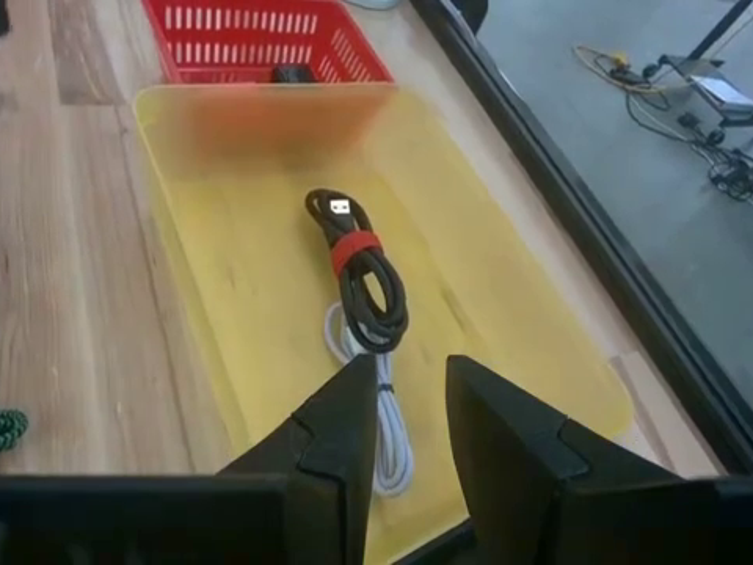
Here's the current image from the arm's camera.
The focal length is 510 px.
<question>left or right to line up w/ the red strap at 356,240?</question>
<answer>Left.</answer>
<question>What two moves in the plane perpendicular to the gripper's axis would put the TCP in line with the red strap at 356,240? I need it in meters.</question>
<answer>Left: 0.016 meters / down: 0.022 meters.</answer>
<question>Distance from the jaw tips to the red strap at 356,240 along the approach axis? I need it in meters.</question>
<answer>About 0.186 meters.</answer>
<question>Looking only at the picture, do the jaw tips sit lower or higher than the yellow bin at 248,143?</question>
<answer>Lower.</answer>
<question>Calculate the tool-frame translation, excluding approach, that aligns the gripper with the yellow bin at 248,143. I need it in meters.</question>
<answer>Left: 0.087 meters / up: 0.026 meters.</answer>
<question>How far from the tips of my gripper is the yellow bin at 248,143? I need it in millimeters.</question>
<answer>About 264 millimeters.</answer>
